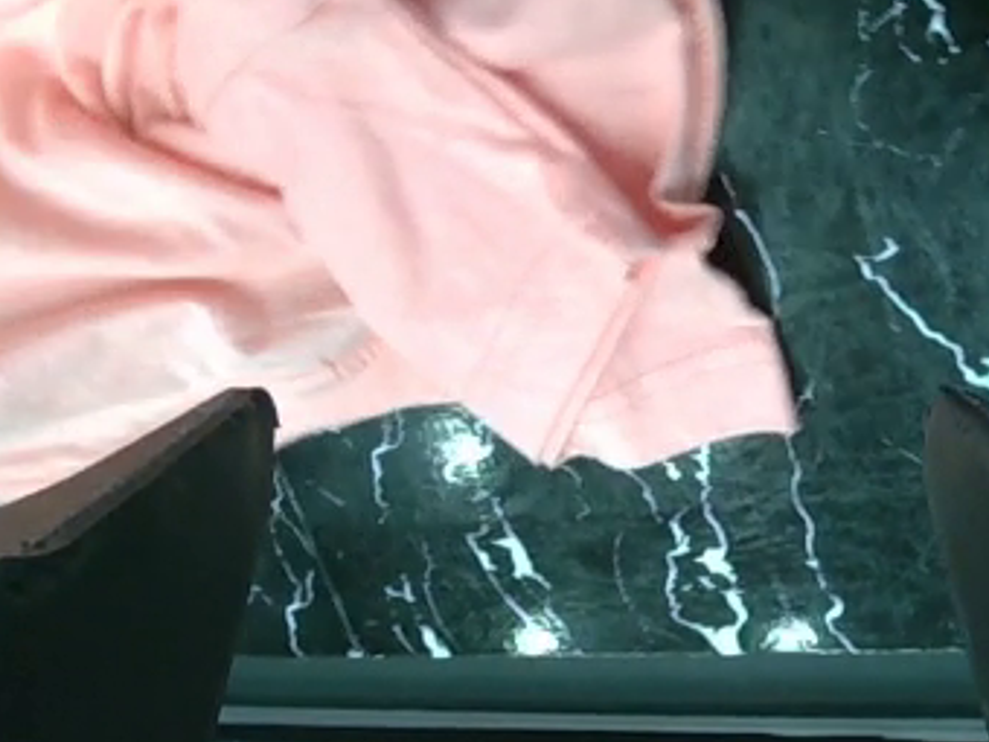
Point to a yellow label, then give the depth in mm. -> I'd need a view that shows the yellow label, and this one doesn't.
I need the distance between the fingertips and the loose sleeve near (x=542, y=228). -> 123 millimetres
